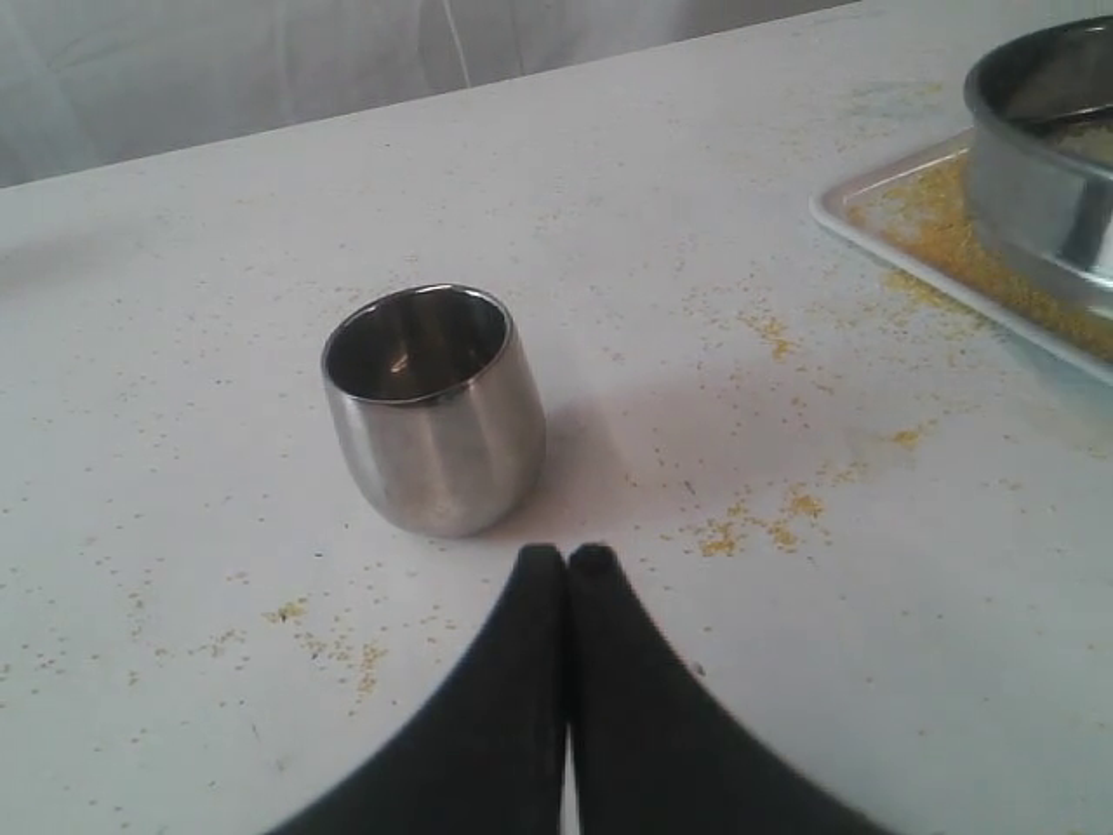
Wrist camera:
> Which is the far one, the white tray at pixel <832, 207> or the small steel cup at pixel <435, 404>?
The white tray
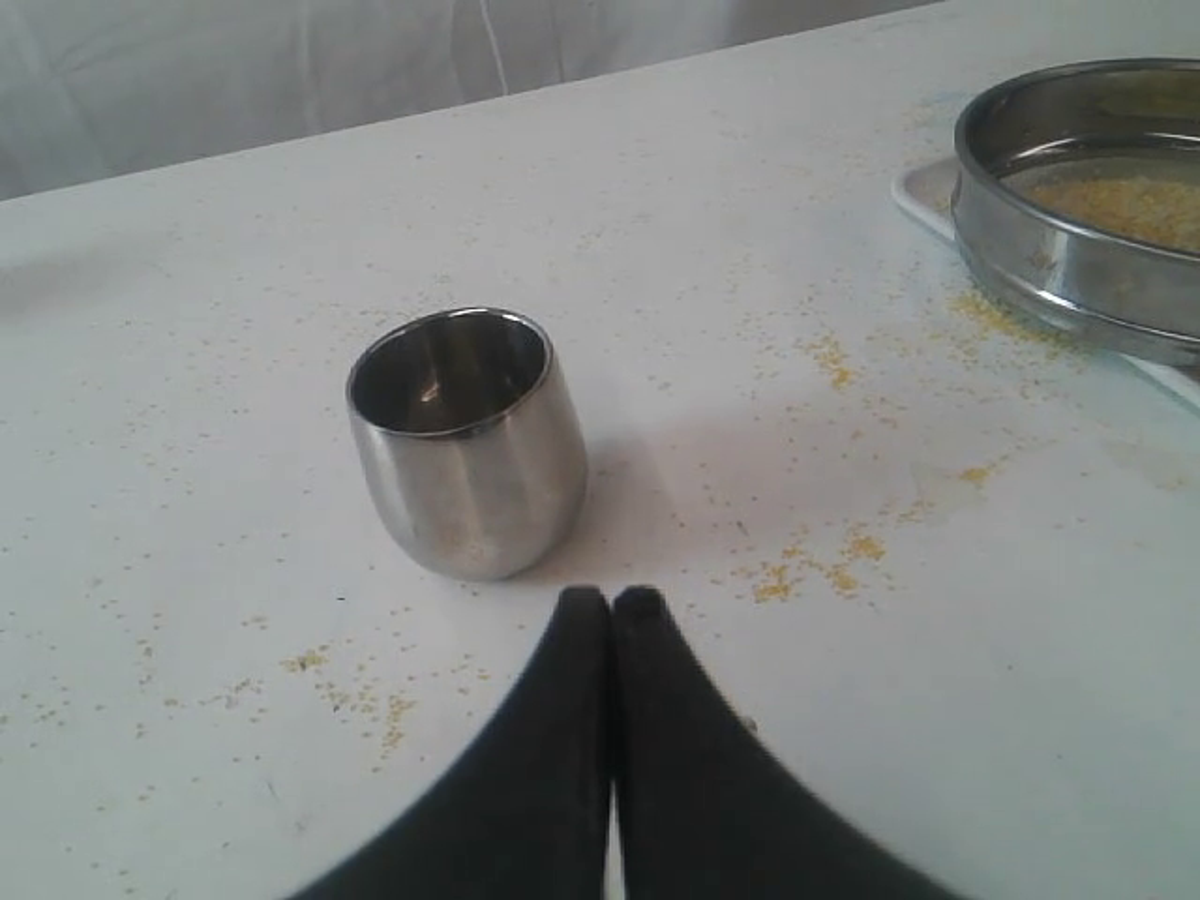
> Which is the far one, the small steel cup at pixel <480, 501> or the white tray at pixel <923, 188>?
The white tray
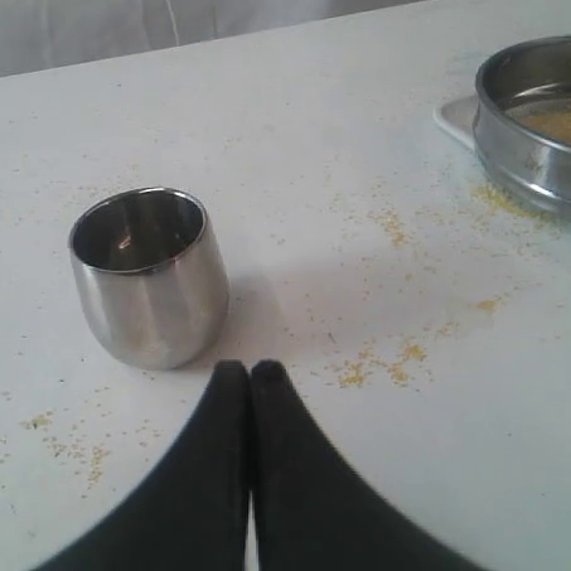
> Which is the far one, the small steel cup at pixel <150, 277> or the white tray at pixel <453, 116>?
The white tray
